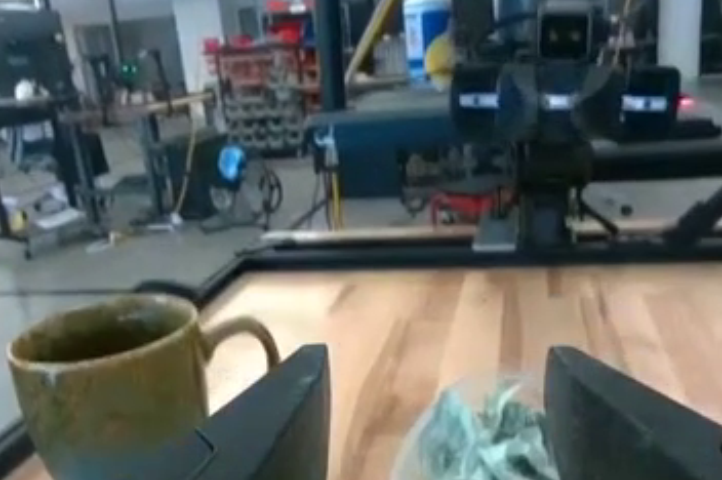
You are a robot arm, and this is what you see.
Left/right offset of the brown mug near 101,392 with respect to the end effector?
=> Left 14.1 centimeters
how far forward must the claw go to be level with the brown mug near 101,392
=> Approx. 17.4 centimeters
